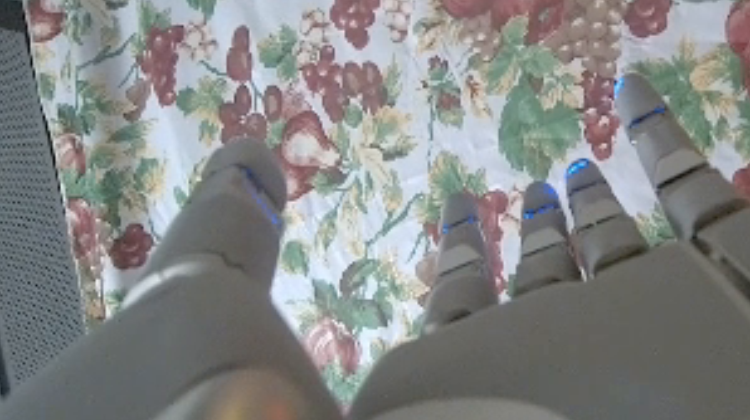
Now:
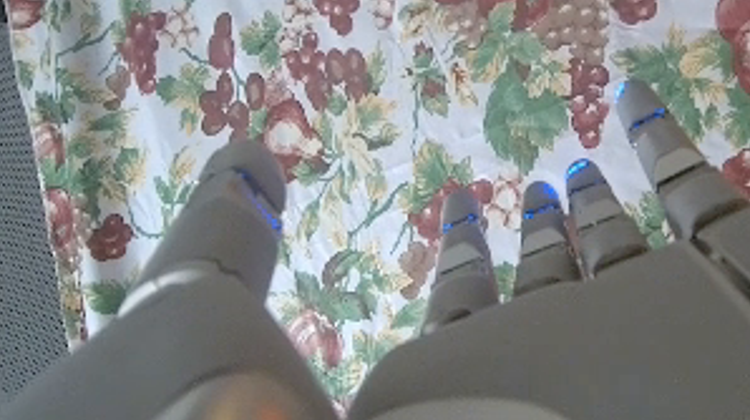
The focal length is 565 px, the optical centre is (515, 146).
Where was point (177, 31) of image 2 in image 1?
[196, 44]
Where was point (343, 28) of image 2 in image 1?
[359, 42]
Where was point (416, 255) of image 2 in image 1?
[431, 264]
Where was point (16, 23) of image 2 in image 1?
[37, 36]
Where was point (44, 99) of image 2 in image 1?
[64, 110]
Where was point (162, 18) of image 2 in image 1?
[181, 31]
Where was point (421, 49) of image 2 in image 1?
[436, 62]
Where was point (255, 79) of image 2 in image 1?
[273, 91]
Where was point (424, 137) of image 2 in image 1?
[439, 148]
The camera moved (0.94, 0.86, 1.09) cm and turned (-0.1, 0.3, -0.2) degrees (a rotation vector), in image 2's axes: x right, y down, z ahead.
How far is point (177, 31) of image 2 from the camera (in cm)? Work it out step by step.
Same point in image 1: (196, 44)
Lens distortion: small, but non-square pixels can throw off triangulation
Depth ≈ 61.7 cm
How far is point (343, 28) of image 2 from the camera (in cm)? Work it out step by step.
Same point in image 1: (359, 42)
Lens distortion: small, but non-square pixels can throw off triangulation
Depth ≈ 55.9 cm
